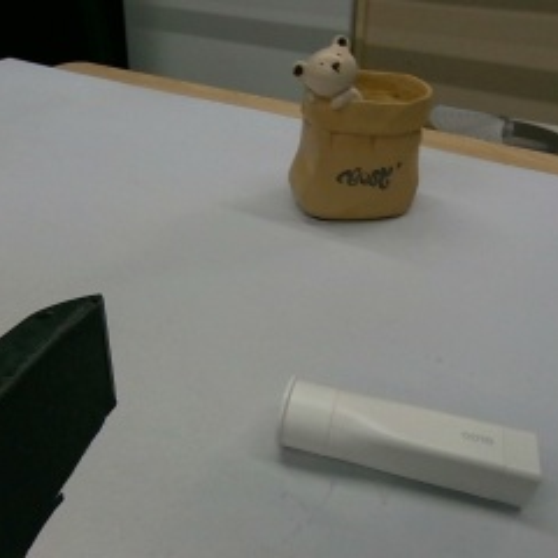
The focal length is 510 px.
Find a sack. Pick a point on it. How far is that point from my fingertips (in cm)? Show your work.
Where the fingertips would meet: at (341, 308), depth ≈ 11.2 cm
Sack: at (359, 145), depth ≈ 28.9 cm
Forward = object depth - fingertip depth = 28.9 - 11.2 = 17.7 cm
Right of the fingertips ≈ 2.4 cm
Down from the fingertips ≈ -8.3 cm
Straight-line distance = sqrt(forward^2 + right^2 + down^2) = sqrt(17.7^2 + 2.4^2 + (-8.3)^2) = 19.7 cm
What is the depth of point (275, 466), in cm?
18.2
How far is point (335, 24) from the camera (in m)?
1.433
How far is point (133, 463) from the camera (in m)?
0.182
